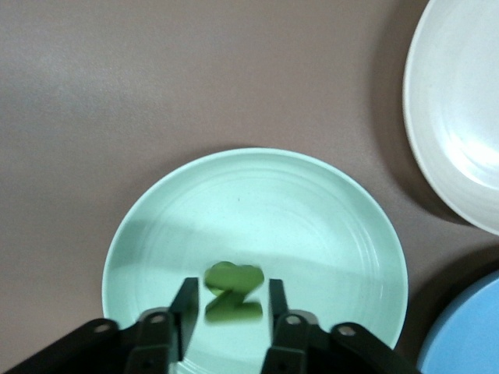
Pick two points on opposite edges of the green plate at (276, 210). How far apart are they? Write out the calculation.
Physical size ≈ 18.7 cm
Edges: (102, 289), (395, 232)
Size in the image = sqrt((395 - 102)^2 + (289 - 232)^2) = 298 px
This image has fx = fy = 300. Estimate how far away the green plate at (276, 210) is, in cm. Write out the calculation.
Distance = focal length * physical size / size in the image = 300 * 18.7 / 298 = 18.8 cm
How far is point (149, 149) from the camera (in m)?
0.20
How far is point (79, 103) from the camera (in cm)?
19.8
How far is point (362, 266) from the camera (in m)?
0.21
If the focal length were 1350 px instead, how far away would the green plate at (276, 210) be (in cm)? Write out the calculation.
Distance = focal length * physical size / size in the image = 1350 * 18.7 / 298 = 84.7 cm
